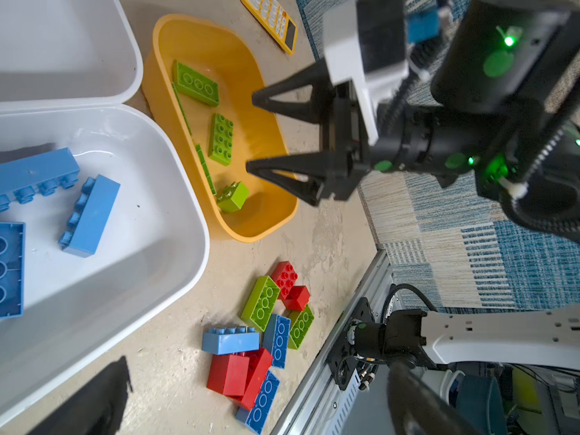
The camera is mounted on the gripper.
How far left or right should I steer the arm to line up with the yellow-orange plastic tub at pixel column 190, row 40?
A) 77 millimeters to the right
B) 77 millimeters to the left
B
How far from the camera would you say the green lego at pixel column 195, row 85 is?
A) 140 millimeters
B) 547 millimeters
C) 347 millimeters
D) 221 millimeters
C
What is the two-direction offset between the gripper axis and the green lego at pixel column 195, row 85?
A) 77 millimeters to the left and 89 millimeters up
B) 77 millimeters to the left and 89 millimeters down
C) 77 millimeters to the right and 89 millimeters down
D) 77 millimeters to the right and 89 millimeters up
A
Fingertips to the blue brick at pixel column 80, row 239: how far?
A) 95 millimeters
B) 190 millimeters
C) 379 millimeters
B
